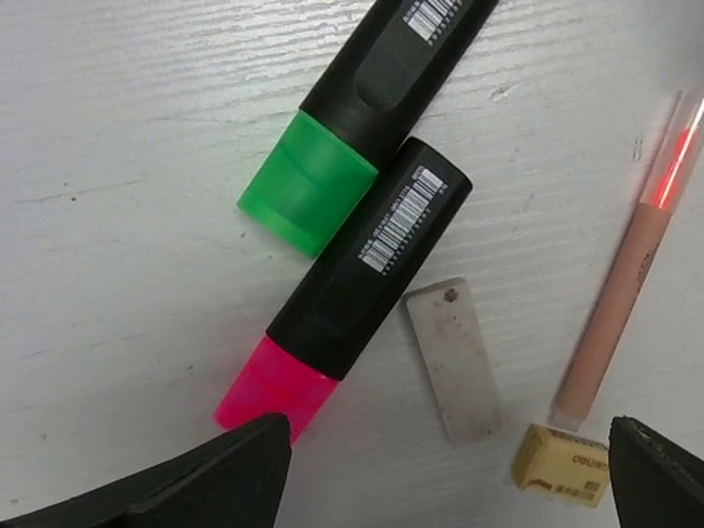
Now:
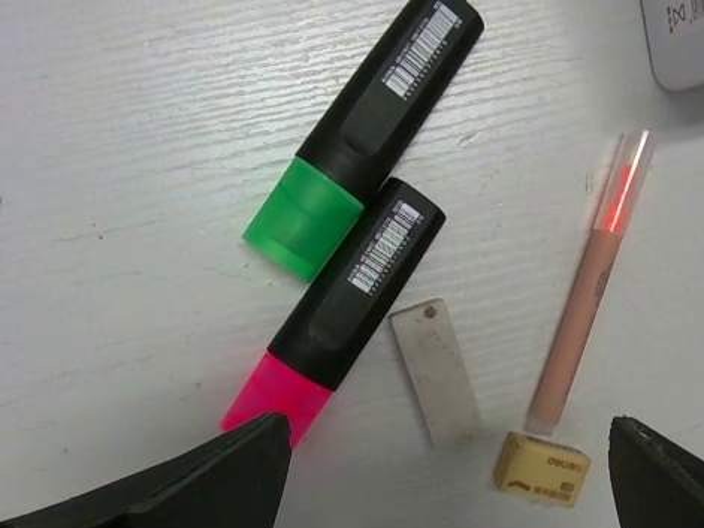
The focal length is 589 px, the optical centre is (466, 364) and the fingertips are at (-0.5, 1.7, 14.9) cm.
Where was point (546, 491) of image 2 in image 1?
[569, 490]
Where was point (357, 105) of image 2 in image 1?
[373, 49]
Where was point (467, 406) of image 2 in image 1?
[486, 398]
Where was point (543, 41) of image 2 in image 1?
out of view
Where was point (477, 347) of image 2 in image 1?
[501, 333]
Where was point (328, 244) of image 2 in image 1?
[336, 214]
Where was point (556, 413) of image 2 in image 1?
[584, 407]
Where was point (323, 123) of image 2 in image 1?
[332, 70]
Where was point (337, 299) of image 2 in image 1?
[345, 280]
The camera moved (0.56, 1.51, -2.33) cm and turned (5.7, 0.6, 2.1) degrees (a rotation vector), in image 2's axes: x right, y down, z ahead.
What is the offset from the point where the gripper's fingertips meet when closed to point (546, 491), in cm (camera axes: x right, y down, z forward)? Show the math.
Match in image 1: (569, 490)
Lens distortion: small
Corrected for the turn = (569, 490) rotated by (-5.7, -0.6, -2.1) degrees = (571, 549)
Shift in y = 549 - 491 = 58 px
Pixels from centre = 549 - 364 = 185 px
Depth = (focal length * move down - pixels from centre * move ahead) / shift = (589 * 1.51 - 185 * (-2.33)) / 58 = (889.39 - (-431.05)) / 58 = 1320.44 / 58 = 22.8 cm
Right of the camera = (x - centre x) * depth / focal length = (546 - 466) * 22.8 / 589 = 3.1 cm
Down from the camera = (y - centre y) * depth / focal length = (491 - 364) * 22.8 / 589 = 4.9 cm
Offset = (right, down, depth) - fingertips = (3.1, 4.9, 22.8) - (-0.5, 1.7, 14.9) = (3.6, 3.2, 7.9) cm
Between the fingers? no
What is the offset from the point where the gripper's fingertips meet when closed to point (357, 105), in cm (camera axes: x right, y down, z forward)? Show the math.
Match in image 1: (373, 49)
Lens distortion: small
Corrected for the turn = (373, 49) rotated by (-5.7, -0.6, -2.1) degrees = (361, 124)
Shift in y = 124 - 105 = 19 px
Pixels from centre = 124 - 364 = -240 px
Depth = (focal length * move down - pixels from centre * move ahead) / shift = (589 * 1.51 - (-240) * (-2.33)) / 19 = (889.39 - 559.2) / 19 = 330.19 / 19 = 17.4 cm
Right of the camera = (x - centre x) * depth / focal length = (357 - 466) * 17.4 / 589 = -3.2 cm
Down from the camera = (y - centre y) * depth / focal length = (105 - 364) * 17.4 / 589 = -7.7 cm
Offset = (right, down, depth) - fingertips = (-3.2, -7.7, 17.4) - (-0.5, 1.7, 14.9) = (-2.7, -9.4, 2.5) cm
Between the fingers? no
